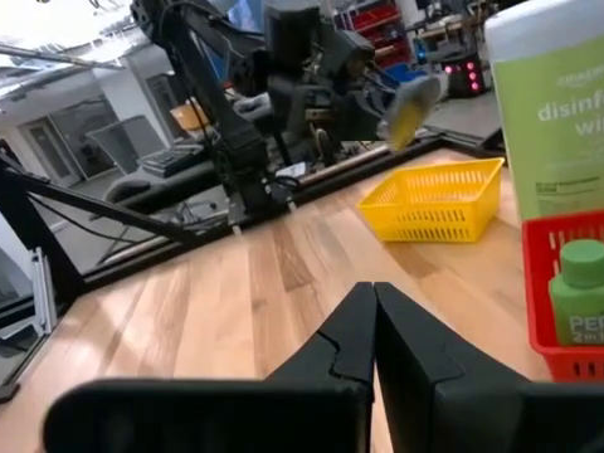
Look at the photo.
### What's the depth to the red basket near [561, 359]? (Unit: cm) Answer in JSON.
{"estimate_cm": 20.5}

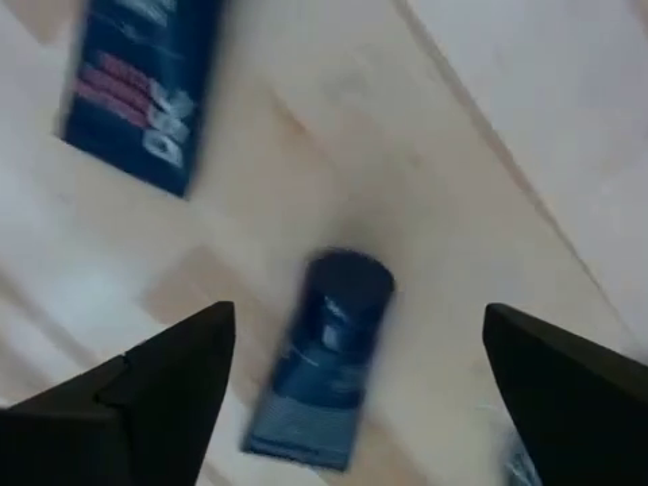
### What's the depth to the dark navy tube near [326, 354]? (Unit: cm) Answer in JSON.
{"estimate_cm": 13.6}

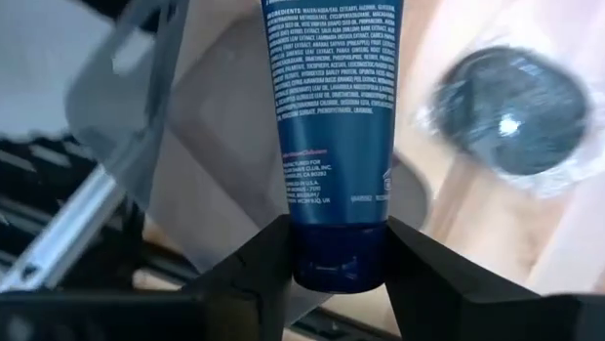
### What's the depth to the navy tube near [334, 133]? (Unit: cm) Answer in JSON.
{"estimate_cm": 8.1}

